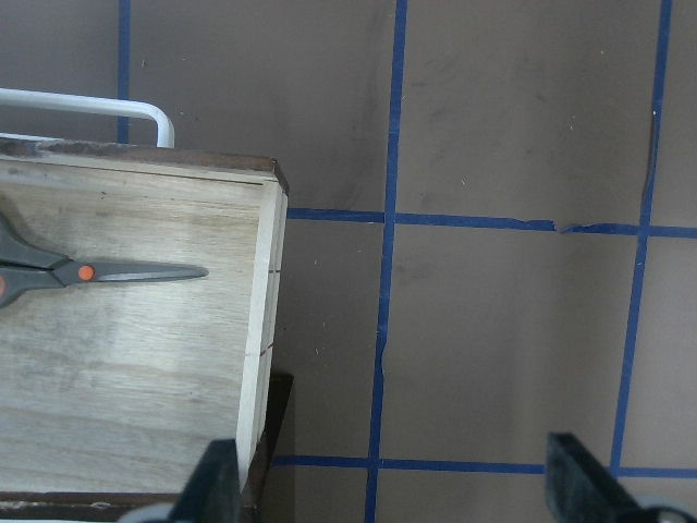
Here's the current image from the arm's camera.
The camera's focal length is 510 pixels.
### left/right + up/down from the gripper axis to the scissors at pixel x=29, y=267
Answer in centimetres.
The sideways and vertical offset from the gripper's axis to the scissors at pixel x=29, y=267 is 23.5cm left and 3.5cm up.

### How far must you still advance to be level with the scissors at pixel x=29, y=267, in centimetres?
In the pointing direction, the distance still to close between the jaws and the scissors at pixel x=29, y=267 is 19.0cm.

